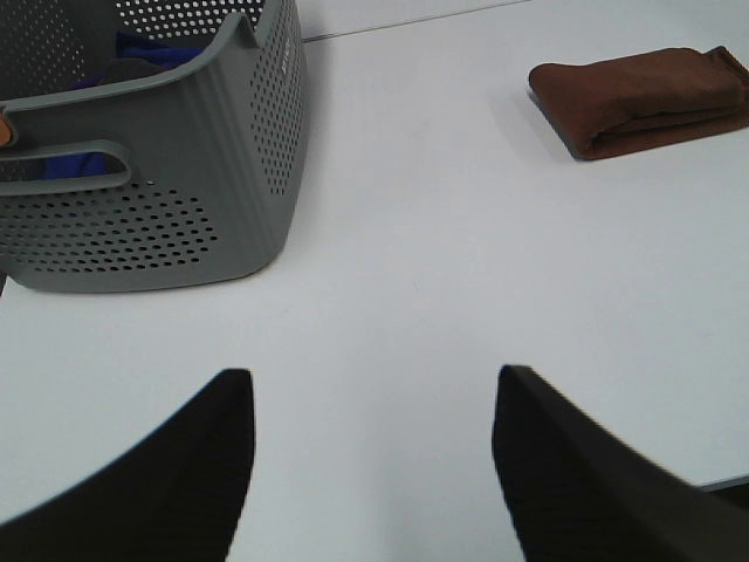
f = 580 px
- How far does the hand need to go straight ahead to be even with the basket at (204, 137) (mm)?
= 261
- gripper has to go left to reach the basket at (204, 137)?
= Yes.
